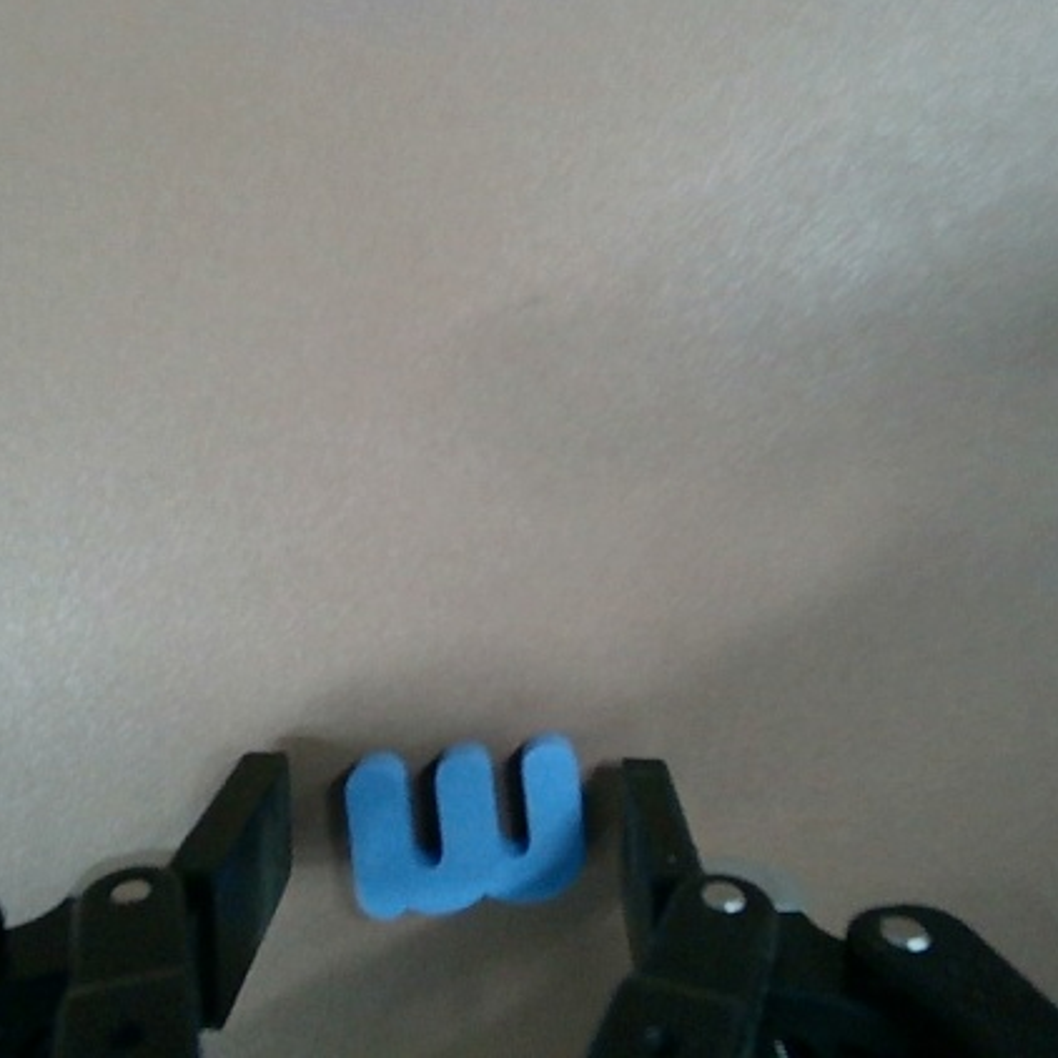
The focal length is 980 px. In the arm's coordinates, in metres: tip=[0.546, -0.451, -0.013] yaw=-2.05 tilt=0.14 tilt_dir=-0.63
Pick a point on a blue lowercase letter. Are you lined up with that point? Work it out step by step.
Blue lowercase letter: at (460, 831)
Spot straight below the gripper: (453, 834)
Error right in the picture ≈ 0.002 m
Error up in the picture ≈ 0.005 m
Picture right, in the arm's axes = (cos(yaw), sin(yaw)) = (cos(-2.05), sin(-2.05)) = (-0.461, -0.887)
Picture up, in the arm's axes = (-sin(yaw), cos(yaw)) = (0.887, -0.461)
Move = error right × picture right + error up × picture up = 0.002 × (-0.461, -0.887) + 0.005 × (0.887, -0.461) = (0.004, -0.004) m
Goal = tip + move = (0.546, -0.451) + (0.004, -0.004) = (0.550, -0.455) m
Distance to move = √(0.004² + (-0.004)²) = 0.006 m
Lined up (within 0.02 m)? 0.006 < 0.02, so yes
